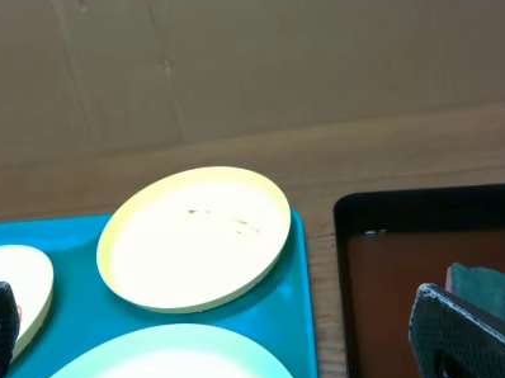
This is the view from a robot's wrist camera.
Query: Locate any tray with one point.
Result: (x=70, y=245)
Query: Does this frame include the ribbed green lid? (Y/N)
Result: N.
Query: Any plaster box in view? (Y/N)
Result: N.
